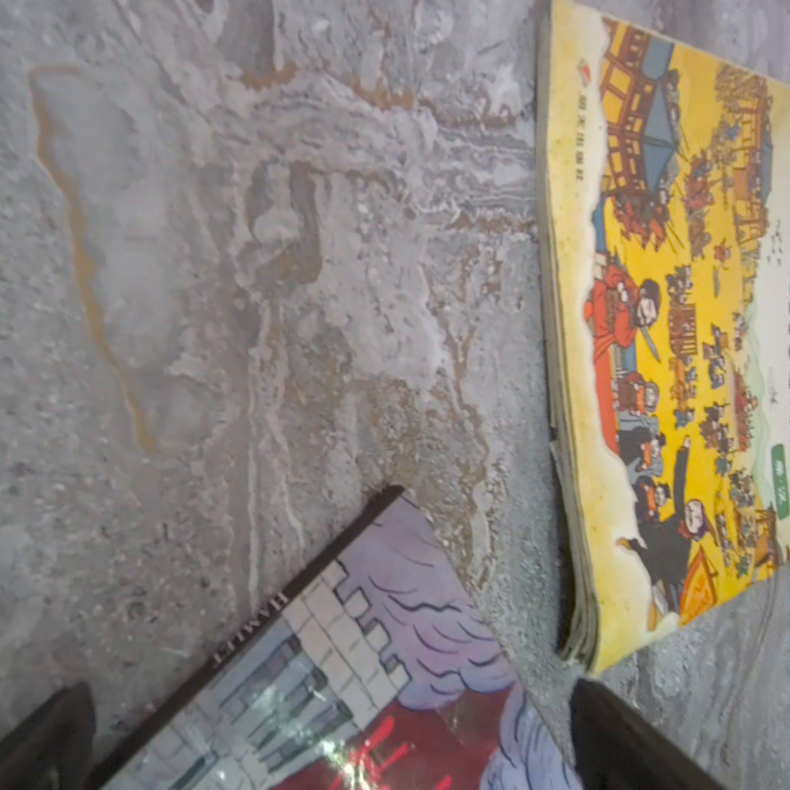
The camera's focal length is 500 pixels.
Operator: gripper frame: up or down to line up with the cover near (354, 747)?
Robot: Down.
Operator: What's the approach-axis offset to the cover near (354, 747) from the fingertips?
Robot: About 1.5 cm.
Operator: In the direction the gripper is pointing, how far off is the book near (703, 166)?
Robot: About 14.4 cm.
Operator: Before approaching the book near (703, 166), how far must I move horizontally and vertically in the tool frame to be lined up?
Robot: Right: 13.9 cm; up: 8.6 cm.
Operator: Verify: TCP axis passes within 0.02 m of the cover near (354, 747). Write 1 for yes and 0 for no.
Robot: 0
